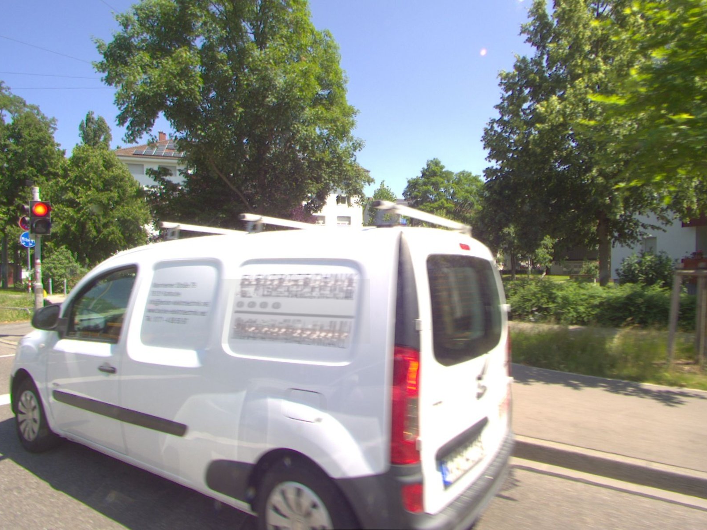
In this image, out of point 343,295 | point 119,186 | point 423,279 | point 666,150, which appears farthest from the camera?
point 119,186

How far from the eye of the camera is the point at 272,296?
2.32 meters

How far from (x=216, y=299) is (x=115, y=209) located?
33215 mm

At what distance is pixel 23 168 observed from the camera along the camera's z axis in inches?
1394

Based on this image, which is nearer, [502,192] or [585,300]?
[585,300]

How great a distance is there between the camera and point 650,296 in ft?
29.9

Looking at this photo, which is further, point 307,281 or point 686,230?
point 686,230

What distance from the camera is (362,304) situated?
6.70 feet

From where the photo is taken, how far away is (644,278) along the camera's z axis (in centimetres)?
1074

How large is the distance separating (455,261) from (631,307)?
8.90 m

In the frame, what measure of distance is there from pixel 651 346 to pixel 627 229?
27.9 ft

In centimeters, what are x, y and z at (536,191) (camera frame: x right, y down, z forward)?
(626, -242, 1475)

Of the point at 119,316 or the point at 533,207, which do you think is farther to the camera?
the point at 533,207

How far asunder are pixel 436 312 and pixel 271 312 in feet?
2.84

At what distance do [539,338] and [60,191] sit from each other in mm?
37531

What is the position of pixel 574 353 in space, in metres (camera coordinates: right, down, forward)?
(3.18, 1.23, 6.15)

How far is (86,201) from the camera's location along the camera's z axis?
2949 centimetres

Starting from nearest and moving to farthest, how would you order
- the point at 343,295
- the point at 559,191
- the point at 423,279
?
1. the point at 423,279
2. the point at 343,295
3. the point at 559,191

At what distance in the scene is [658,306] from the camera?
8846 millimetres

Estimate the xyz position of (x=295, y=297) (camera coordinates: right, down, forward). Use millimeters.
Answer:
(-301, 165, 2254)

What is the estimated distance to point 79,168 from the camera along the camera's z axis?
31205 millimetres

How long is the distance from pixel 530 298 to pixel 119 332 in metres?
9.44

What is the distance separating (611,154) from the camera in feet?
18.5
